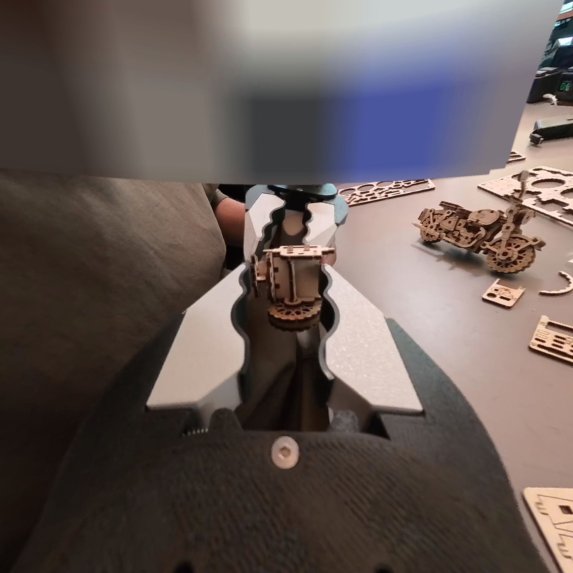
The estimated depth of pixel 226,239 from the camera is 0.388m.
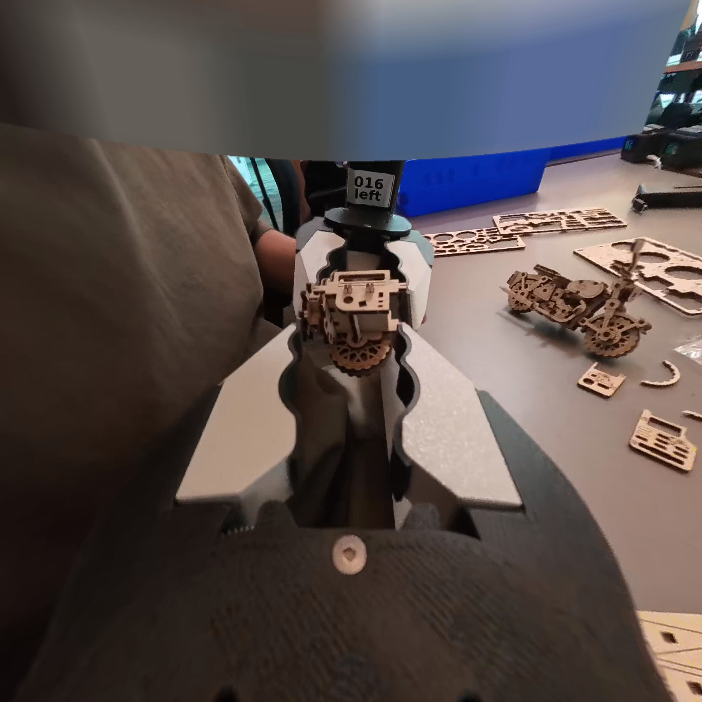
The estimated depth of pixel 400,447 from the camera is 0.074m.
